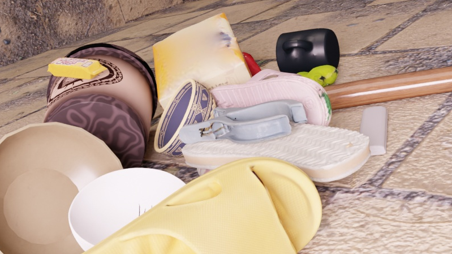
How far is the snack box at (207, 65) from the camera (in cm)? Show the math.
Opposite edges: (154, 74), (239, 46)
Physical size ≈ 14.8 cm
Size in the image = √((239 - 154)² + (74 - 46)²) = 89 px
Focal length ≈ 520 px
Distance from the camera = focal length · physical size / size in the image = 520 · 14.8 / 89 = 86.5 cm
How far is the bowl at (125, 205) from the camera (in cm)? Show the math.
Opposite edges: (76, 241), (176, 176)
Physical size ≈ 11.4 cm
Size in the image = √((176 - 76)² + (241 - 176)²) = 119 px
Distance from the camera = focal length · physical size / size in the image = 520 · 11.4 / 119 = 49.8 cm
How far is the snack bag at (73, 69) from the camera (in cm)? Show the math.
Opposite edges: (48, 65), (106, 70)
Physical size ≈ 7.8 cm
Size in the image = √((106 - 48)² + (70 - 65)²) = 58 px
Distance from the camera = focal length · physical size / size in the image = 520 · 7.8 / 58 = 69.9 cm
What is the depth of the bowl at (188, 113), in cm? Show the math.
Opposite edges: (208, 89), (156, 151)
Physical size ≈ 11.5 cm
Size in the image = √((208 - 156)² + (151 - 89)²) = 81 px
Distance from the camera = focal length · physical size / size in the image = 520 · 11.5 / 81 = 73.8 cm
